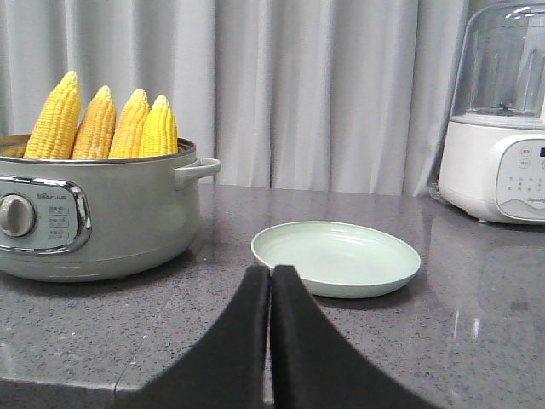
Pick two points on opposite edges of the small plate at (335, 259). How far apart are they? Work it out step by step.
Real size ~ 18.7 cm
Edges: (251, 248), (416, 270)
Size in pixels = sqrt((416 - 251)**2 + (270 - 248)**2) = 166 px
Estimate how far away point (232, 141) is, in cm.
91.4
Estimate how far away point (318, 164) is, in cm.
89.8
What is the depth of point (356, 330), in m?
0.389
